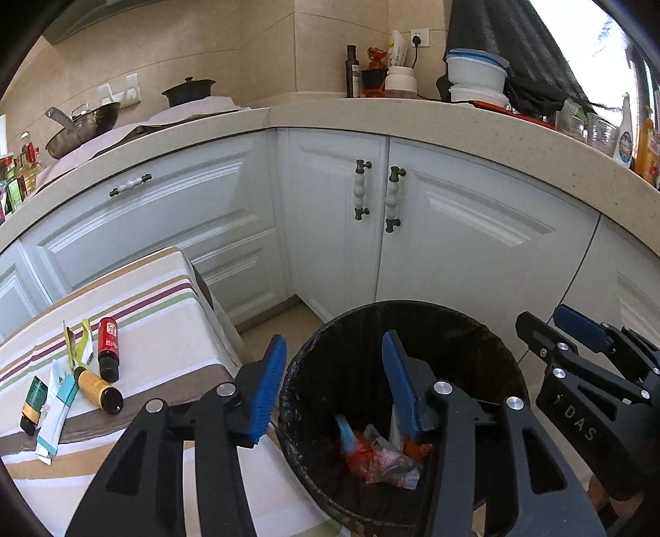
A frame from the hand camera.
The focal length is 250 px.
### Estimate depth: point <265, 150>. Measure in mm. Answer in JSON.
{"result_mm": 621}

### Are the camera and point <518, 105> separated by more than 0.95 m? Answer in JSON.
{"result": false}

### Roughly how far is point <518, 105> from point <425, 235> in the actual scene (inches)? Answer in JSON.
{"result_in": 22.7}

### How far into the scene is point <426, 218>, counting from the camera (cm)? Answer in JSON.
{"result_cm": 38.0}

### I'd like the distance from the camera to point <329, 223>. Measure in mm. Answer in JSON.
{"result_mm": 597}

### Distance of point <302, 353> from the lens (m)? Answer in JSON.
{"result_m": 0.257}

